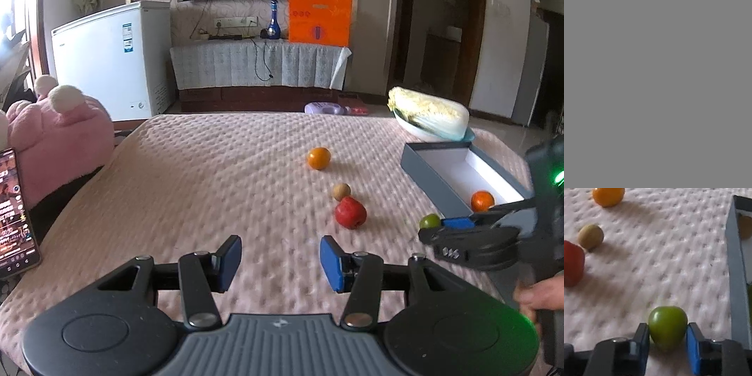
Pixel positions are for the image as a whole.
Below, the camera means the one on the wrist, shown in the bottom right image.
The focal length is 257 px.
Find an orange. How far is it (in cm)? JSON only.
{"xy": [609, 193], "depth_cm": 27.8}
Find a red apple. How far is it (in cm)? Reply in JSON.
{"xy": [565, 263], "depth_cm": 18.7}
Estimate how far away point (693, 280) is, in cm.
22.1
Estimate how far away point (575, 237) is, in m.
0.244
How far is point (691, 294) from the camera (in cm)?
20.9
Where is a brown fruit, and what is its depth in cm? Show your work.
Location: (746, 226)
Edge pixels: (745, 215), (748, 239)
Size in the image = sqrt((748 - 745)^2 + (239 - 215)^2) = 24 px
Physical size: about 2.5 cm
Depth = focal length * physical size / size in the image = 257 * 2.5 / 24 = 26.8 cm
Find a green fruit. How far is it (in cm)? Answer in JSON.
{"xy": [666, 332], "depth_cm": 14.3}
